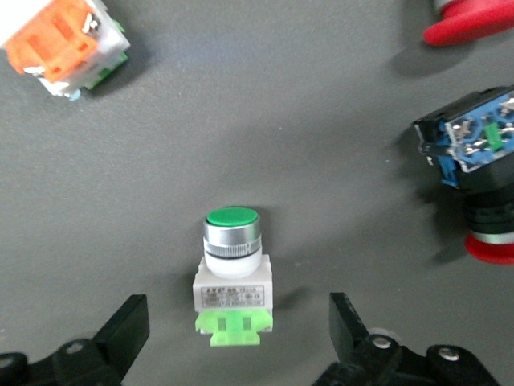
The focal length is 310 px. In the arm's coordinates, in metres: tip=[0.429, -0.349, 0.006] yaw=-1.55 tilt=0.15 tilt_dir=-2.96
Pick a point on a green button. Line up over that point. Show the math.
Green button: at (232, 277)
Where the gripper would land: (239, 314)
Gap right in the image ≈ -0.001 m
Gap up in the image ≈ 0.028 m
Image right, in the arm's axes = (cos(yaw), sin(yaw)) = (cos(-1.55), sin(-1.55)) = (0.021, -1.000)
Image up, in the arm's axes = (-sin(yaw), cos(yaw)) = (1.000, 0.021)
Move = gap right · image right + gap up · image up = -0.001 · (0.021, -1.000) + 0.028 · (1.000, 0.021) = (0.028, 0.002) m
Goal = tip + move = (0.429, -0.349) + (0.028, 0.002) = (0.457, -0.347) m
Distance to move = √(0.028² + 0.002²) = 0.028 m
Lined up before the move (within 0.02 m)? 0.028 ≥ 0.02, so no
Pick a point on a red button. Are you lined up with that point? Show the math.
Red button: at (474, 25)
Where the gripper would land: (239, 314)
Gap right in the image ≈ 0.095 m
Gap up in the image ≈ 0.132 m
Image right, in the arm's axes = (cos(yaw), sin(yaw)) = (cos(-1.55), sin(-1.55)) = (0.021, -1.000)
Image up, in the arm's axes = (-sin(yaw), cos(yaw)) = (1.000, 0.021)
Move = gap right · image right + gap up · image up = 0.095 · (0.021, -1.000) + 0.132 · (1.000, 0.021) = (0.134, -0.092) m
Goal = tip + move = (0.429, -0.349) + (0.134, -0.092) = (0.563, -0.441) m
Distance to move = √(0.134² + (-0.092)²) = 0.163 m
Lined up (within 0.02 m)? 0.163 ≥ 0.02, so no
